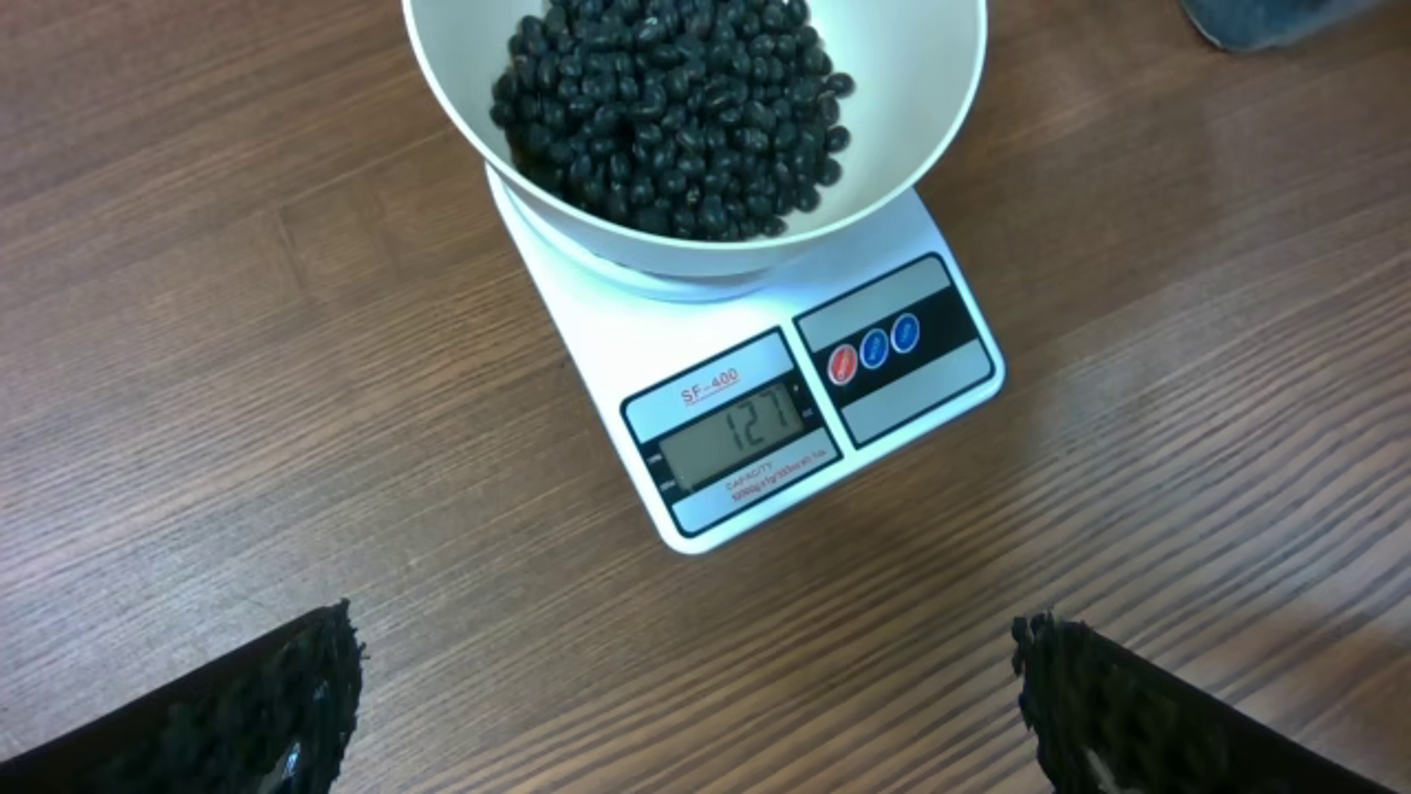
(1) What is the depth value of the white kitchen scale?
Solution: ~0.268 m
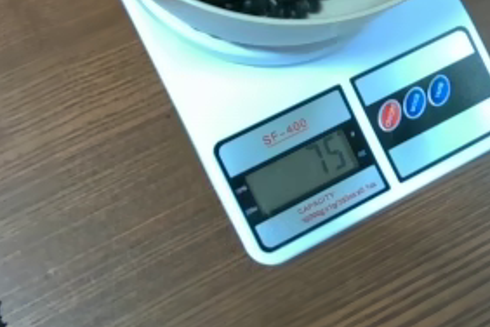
(2) What is the depth value of the white scale?
Solution: ~0.266 m
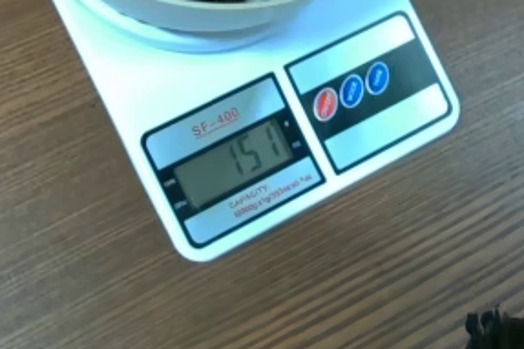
(3) What is the depth value of the white kitchen scale?
Solution: ~0.267 m
